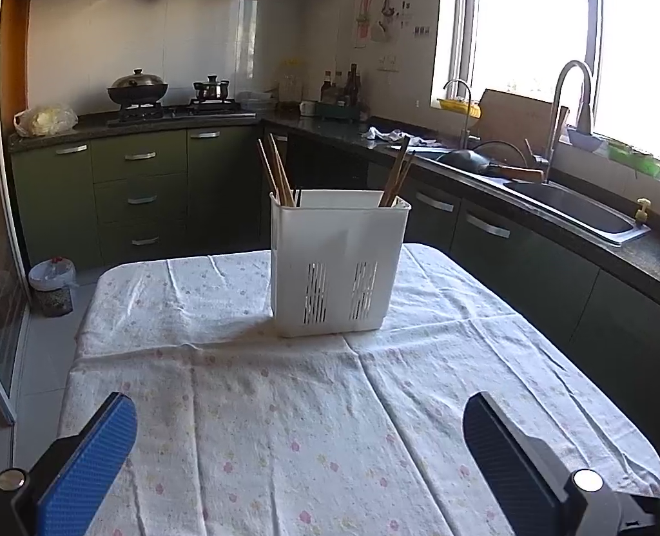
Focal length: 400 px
Guess how far point 213,24 is from the lens. I need it in meters.
2.046m.
Let me know the depth of the white slotted utensil holder at 340,267. I need it in meters.
0.427m.
From the camera, how far is the white flowered cloth at 302,477? I need it in meters.
0.288m.
What distance separates point 459,493 from the camera? I need it in meters.
0.281m.
Give the 3D distance separating point 309,58 and the white slotted utensil holder at 340,267. I need it in meters.
2.331m.
